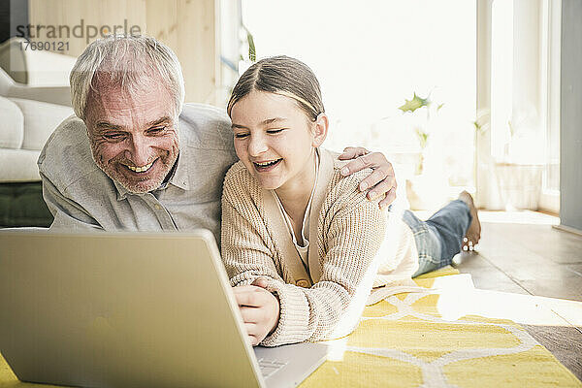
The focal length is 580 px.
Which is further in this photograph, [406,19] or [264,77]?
[406,19]

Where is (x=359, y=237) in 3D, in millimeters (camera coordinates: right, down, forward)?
(131, 82, 1106)

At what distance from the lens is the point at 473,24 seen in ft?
14.6

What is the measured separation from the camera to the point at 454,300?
4.67 feet

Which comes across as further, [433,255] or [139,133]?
[433,255]

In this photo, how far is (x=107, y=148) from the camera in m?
1.14

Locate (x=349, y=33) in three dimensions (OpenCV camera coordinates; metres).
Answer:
(0.46, -1.26, 4.56)

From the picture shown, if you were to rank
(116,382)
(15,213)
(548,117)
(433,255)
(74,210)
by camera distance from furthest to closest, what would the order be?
(548,117)
(15,213)
(433,255)
(74,210)
(116,382)

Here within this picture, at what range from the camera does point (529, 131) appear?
4.28 metres

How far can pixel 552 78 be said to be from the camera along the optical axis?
13.2ft

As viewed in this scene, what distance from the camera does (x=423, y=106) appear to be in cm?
425

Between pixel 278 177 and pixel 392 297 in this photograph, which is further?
pixel 392 297

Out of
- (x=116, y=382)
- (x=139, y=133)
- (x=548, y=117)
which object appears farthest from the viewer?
(x=548, y=117)

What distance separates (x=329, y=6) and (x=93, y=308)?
4190 millimetres

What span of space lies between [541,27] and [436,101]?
0.89 meters

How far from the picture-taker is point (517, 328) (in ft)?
3.75

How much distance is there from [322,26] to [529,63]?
1.58 meters

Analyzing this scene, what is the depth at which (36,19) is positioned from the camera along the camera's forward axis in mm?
3268

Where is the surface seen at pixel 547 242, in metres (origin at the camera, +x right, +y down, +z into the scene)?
(1.09, 0.20, 2.46)

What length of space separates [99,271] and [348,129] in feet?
13.1

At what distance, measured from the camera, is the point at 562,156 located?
293 centimetres

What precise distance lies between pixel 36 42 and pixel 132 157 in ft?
8.18

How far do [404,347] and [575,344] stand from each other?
1.03 ft
